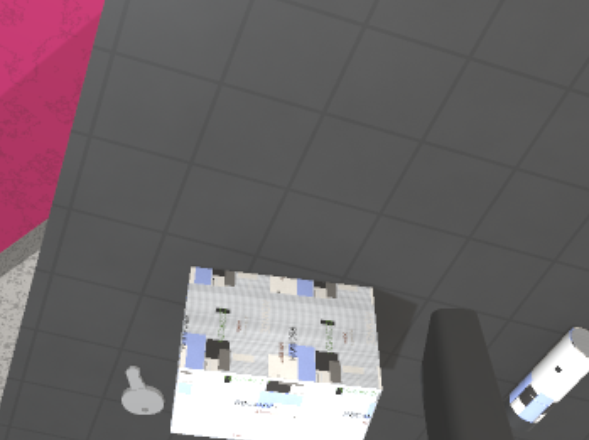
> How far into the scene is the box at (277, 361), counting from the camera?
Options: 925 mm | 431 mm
431 mm
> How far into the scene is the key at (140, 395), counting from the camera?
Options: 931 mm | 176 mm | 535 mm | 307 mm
535 mm
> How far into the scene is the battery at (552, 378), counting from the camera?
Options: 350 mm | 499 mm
499 mm
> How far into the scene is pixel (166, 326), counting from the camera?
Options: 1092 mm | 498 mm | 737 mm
498 mm
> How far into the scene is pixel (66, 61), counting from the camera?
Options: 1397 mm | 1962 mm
1397 mm
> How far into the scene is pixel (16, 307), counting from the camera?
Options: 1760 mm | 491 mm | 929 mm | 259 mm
491 mm
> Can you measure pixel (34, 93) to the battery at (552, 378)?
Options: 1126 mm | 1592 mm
1126 mm
